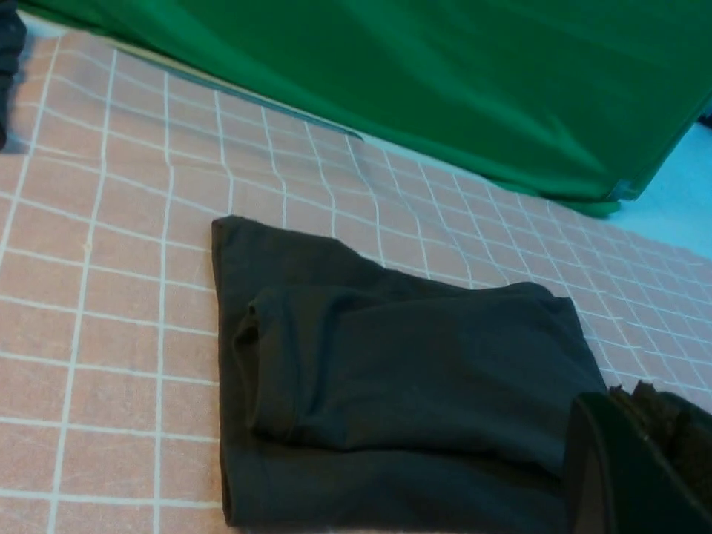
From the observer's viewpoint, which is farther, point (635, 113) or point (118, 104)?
point (635, 113)

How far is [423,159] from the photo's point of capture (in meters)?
0.779

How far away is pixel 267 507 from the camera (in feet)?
1.165

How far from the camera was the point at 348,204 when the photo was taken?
616 mm

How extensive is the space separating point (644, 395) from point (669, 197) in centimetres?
112.4

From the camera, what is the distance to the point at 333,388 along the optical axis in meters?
0.418

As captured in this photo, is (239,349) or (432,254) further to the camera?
(432,254)

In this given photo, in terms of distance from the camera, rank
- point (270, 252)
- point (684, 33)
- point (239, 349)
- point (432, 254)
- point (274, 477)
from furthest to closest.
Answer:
1. point (684, 33)
2. point (432, 254)
3. point (270, 252)
4. point (239, 349)
5. point (274, 477)

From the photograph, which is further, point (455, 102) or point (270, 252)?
point (455, 102)

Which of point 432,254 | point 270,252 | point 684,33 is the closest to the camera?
point 270,252

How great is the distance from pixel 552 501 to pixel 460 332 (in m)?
0.134

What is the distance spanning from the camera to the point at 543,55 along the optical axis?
743 millimetres

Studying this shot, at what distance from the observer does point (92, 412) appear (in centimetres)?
36.3

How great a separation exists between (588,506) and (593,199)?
0.854m

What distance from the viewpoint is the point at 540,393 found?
19.98 inches

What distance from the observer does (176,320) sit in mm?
436

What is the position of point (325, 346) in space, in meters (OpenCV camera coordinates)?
(-0.020, 0.052, 0.437)

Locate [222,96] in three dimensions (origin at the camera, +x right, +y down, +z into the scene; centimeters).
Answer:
(-13.0, -16.7, 66.0)

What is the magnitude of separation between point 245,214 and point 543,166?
456 millimetres

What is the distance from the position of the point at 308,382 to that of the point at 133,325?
0.375 ft

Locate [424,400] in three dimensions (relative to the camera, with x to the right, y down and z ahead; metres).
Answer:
(0.046, 0.090, 0.449)

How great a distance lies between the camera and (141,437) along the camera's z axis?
36.5cm

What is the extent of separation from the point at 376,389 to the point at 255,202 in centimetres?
20.1
